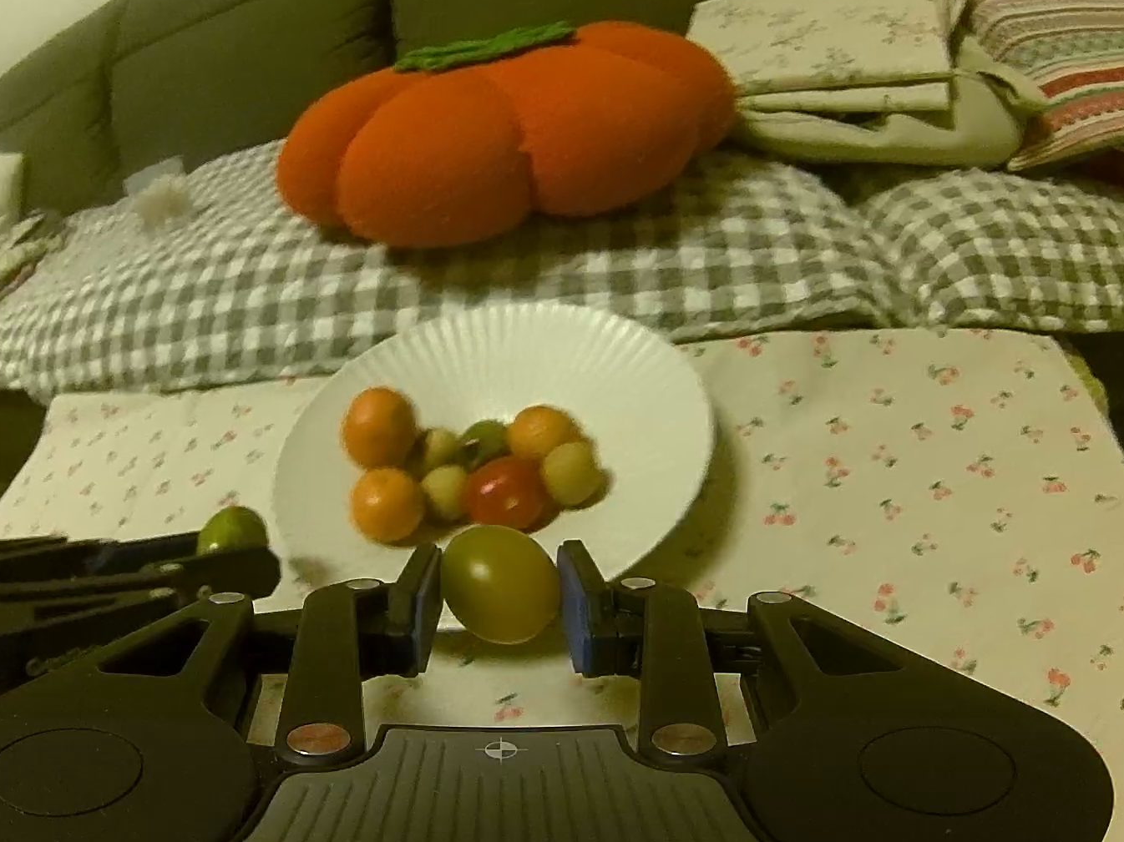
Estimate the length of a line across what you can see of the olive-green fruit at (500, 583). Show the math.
Physical size ~ 2.6 cm
Opposite edges: (500, 526), (500, 644)
Apparent size = 644 - 526 = 118 px
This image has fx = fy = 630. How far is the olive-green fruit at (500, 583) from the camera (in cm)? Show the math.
Depth = focal length * physical size / apparent size = 630 * 2.6 / 118 = 13.9 cm
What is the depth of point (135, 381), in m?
0.454
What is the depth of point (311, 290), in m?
0.420
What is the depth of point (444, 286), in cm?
39.8
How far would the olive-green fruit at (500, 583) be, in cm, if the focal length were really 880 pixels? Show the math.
Depth = focal length * physical size / apparent size = 880 * 2.6 / 118 = 19.4 cm
